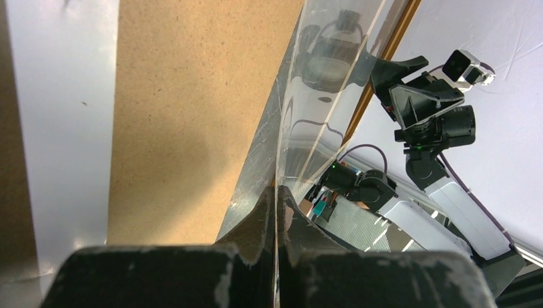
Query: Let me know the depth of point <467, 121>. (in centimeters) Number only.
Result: 48.7
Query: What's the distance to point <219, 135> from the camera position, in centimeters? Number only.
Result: 12.3
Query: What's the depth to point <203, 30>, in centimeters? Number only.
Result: 8.4
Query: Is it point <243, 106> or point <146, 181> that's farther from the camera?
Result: point <243, 106>
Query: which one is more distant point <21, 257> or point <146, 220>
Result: point <146, 220>
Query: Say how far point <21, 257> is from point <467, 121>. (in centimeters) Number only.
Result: 58.4
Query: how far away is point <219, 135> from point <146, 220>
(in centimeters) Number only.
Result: 4.3
